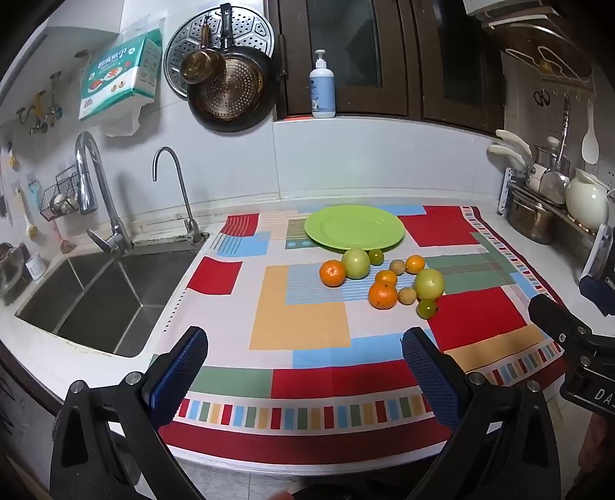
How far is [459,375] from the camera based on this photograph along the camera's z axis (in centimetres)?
6.3

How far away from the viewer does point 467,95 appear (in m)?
0.46

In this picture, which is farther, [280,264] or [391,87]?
[391,87]

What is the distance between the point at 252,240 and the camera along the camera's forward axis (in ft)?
1.67

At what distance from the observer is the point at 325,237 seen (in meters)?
0.48

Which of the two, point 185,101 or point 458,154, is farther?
point 458,154

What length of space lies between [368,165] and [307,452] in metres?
0.60

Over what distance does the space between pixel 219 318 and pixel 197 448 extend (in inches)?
7.48

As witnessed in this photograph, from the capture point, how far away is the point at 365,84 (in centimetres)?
49.1

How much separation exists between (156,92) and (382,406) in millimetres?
791

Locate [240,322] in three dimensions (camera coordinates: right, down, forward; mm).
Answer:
(-90, 85, 315)

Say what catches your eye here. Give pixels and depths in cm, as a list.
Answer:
- steel sink [104, 296]: 42.8 cm
- colourful patterned cloth [300, 331]: 29.8 cm
- empty green plate [354, 228]: 51.7 cm
- soap bottle [322, 87]: 44.7 cm

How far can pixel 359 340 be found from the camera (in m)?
0.28

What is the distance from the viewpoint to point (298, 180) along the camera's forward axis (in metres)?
0.58

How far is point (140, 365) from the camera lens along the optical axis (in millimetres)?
246

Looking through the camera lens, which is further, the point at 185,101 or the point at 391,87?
the point at 391,87

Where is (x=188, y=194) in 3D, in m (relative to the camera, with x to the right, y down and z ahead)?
(-0.327, -0.189, 0.591)

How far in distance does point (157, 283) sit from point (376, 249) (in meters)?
0.47
